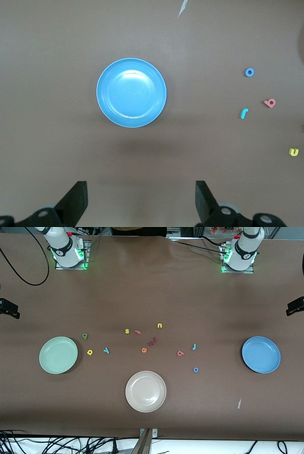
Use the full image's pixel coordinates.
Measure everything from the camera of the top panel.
Question: How far is the spot at pixel [205, 100] to the blue plate located at [132, 93] in meters? Round it.
Answer: Roughly 0.22 meters

Question: what is distance of the blue plate located at [132, 93] to the camera
I need it in meters. Round it.
Answer: Roughly 0.53 meters

Question: Compute the depth of the spot at pixel [83, 160] in camera coordinates. I need it in meters. Round it.
Answer: Roughly 0.58 meters

Question: Say which is more distant from the camera: the spot at pixel [206, 62] or the spot at pixel [222, 217].
Answer: The spot at pixel [206, 62]

Question: So how far away from us is the spot at pixel [186, 172] in this picture in meters? Round it.
Answer: Roughly 0.59 meters

